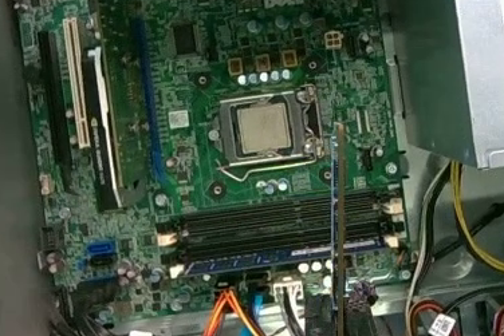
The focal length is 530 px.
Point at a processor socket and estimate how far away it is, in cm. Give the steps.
Pixel: (268, 129)
Edge pixels: (222, 133), (319, 121)
Apparent size = sqrt((319 - 222)^2 + (133 - 121)^2) = 98 px
Physical size: about 6.5 cm
Distance = focal length * physical size / apparent size = 530 * 6.5 / 98 = 35.2 cm
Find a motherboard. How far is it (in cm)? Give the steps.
Pixel: (188, 102)
Edge pixels: (36, 138), (390, 104)
Apparent size = sqrt((390 - 36)^2 + (138 - 104)^2) = 356 px
Physical size: about 24.1 cm
Distance = focal length * physical size / apparent size = 530 * 24.1 / 356 = 35.9 cm
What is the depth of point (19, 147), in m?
0.34
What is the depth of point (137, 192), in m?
0.32
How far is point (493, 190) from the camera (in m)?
0.37
